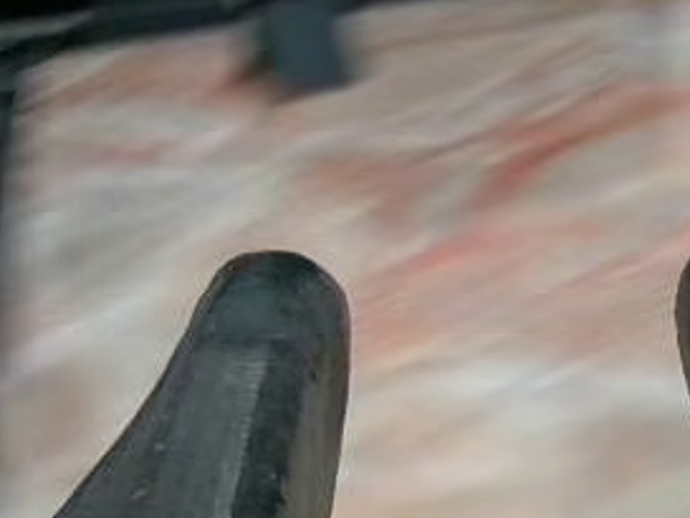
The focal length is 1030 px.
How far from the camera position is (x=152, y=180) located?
0.577 metres

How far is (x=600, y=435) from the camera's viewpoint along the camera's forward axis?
31.9 cm

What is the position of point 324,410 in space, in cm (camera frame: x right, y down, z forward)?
(-0.2, 1.3, 8.8)

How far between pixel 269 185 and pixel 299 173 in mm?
20

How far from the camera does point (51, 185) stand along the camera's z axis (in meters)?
0.594

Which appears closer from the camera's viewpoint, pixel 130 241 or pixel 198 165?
pixel 130 241

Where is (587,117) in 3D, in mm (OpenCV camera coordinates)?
(143, -83, 592)

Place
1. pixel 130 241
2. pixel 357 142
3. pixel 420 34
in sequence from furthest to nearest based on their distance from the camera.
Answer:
pixel 420 34, pixel 357 142, pixel 130 241

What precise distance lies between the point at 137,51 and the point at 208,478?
33.44 inches

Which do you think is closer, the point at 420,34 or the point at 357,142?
the point at 357,142

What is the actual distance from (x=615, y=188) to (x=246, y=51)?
0.425 metres

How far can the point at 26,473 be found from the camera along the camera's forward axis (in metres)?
0.335

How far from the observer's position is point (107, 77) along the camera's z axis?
813 mm

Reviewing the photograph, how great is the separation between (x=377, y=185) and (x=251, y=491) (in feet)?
1.546

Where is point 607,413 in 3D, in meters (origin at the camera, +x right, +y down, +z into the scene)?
(0.087, 0.051, 0.329)

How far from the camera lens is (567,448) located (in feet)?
1.034

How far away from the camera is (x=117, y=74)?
0.817 m

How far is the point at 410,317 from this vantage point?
40.3 cm

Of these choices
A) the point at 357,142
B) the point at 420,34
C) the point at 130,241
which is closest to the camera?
the point at 130,241

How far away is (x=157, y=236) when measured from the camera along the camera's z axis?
0.505 meters

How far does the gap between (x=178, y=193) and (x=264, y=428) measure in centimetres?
49.5

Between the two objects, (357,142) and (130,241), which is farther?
(357,142)

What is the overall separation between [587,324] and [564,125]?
229 millimetres
